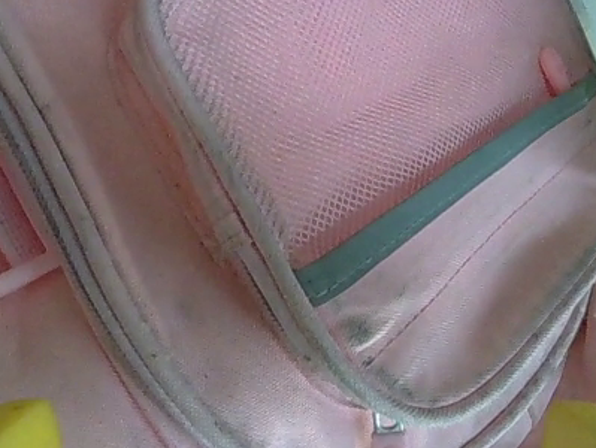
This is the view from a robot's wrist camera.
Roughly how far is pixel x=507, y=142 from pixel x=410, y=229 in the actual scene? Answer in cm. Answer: Straight line: 6.2 centimeters.
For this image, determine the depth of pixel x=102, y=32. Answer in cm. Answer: 13.9 centimeters from the camera.
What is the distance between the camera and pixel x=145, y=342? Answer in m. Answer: Close to 0.133 meters.
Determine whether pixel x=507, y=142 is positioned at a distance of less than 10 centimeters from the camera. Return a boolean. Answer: false
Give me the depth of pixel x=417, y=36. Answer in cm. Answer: Roughly 18.9 centimeters.
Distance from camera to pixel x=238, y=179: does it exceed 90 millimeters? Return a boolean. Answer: true
